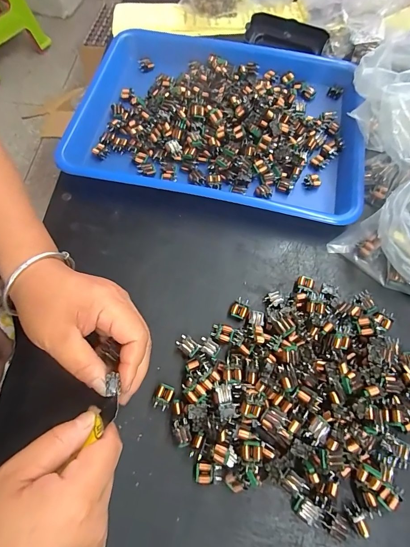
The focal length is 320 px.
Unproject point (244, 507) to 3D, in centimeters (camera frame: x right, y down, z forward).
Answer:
(3.1, 18.1, 25.2)

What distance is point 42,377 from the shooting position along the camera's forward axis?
0.890 ft

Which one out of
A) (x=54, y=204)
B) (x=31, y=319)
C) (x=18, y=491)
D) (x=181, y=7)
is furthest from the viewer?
(x=181, y=7)

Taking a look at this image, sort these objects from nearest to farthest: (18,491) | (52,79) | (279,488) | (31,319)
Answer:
(18,491) → (31,319) → (279,488) → (52,79)

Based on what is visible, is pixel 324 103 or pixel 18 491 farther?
pixel 324 103

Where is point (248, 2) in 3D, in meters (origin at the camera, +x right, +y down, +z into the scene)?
(0.062, -0.385, 0.450)

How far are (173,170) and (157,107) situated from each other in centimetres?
8.5

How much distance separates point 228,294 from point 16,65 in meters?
1.732

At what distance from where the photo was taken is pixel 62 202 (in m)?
0.356

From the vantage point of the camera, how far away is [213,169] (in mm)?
359

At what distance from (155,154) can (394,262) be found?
0.272 m

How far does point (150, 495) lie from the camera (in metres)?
0.254

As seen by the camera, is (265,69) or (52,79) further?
(52,79)

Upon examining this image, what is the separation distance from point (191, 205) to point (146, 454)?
0.801ft

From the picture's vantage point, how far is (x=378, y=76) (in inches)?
12.97

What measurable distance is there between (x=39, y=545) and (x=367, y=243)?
345 mm

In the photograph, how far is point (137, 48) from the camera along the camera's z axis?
428 mm

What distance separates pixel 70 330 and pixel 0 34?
1618mm

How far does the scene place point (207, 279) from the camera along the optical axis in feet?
1.066

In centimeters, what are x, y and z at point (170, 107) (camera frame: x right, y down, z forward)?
(-4.0, -19.2, 36.9)

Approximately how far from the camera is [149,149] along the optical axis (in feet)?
1.203

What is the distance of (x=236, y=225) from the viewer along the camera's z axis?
1.154 feet
